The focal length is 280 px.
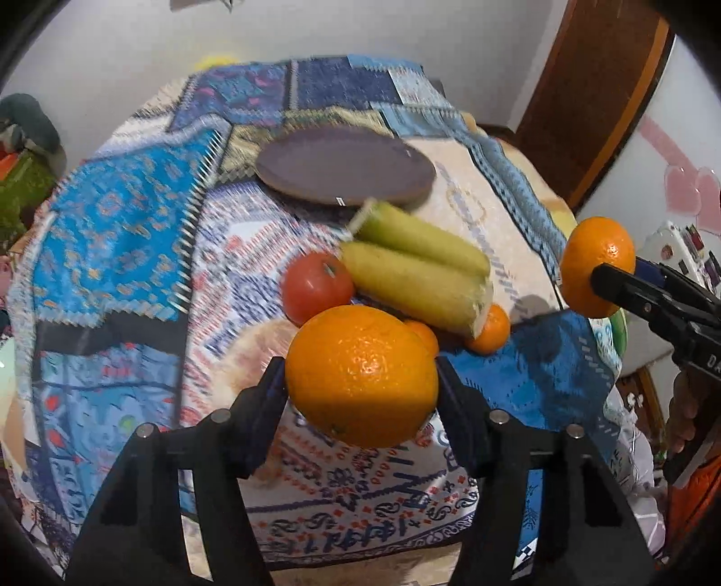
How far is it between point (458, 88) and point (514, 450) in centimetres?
197.4

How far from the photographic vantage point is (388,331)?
9.4cm

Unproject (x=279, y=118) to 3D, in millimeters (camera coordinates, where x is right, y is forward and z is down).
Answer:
(-125, 355, -264)

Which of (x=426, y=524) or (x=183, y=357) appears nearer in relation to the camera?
(x=426, y=524)

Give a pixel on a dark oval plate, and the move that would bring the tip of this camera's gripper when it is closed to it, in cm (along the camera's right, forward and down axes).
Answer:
[345, 169], offset (-1.7, 15.6, -16.8)

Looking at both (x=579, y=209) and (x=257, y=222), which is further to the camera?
(x=579, y=209)

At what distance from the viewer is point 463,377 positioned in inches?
6.87

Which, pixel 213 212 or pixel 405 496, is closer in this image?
pixel 405 496

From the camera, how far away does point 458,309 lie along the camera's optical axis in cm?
15.3

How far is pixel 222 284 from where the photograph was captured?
0.189 metres

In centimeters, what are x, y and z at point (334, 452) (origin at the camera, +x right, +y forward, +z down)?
(-1.5, 13.6, 9.1)

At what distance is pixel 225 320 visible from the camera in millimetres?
177

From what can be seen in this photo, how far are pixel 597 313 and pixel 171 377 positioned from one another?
0.267 meters

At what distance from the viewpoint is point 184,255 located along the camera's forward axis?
0.646 feet

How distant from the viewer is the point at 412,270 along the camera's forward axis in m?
0.171

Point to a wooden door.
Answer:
[600,90]

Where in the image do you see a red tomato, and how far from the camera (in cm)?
(318, 289), 16.0 cm

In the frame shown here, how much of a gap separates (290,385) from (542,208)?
38.9 centimetres

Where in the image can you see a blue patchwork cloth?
(113, 226)

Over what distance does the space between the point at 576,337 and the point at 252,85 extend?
621mm

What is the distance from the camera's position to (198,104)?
0.308 meters
